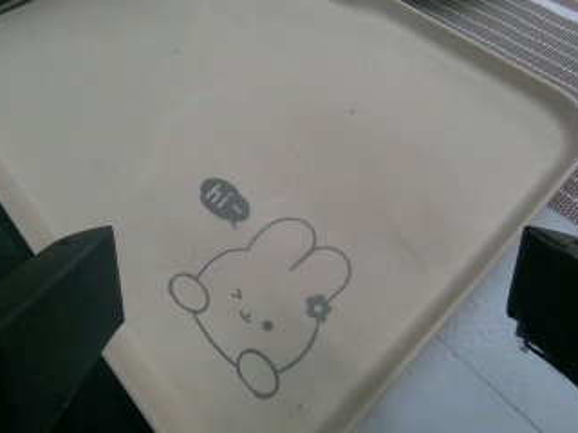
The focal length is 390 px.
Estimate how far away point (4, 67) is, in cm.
25.5
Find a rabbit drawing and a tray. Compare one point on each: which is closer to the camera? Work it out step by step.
Rabbit drawing: at (261, 302), depth ≈ 17.7 cm
Tray: at (347, 109), depth ≈ 23.0 cm
Depths: 17.7 < 23.0
Closer: rabbit drawing
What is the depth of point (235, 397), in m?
0.158
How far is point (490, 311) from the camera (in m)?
0.174
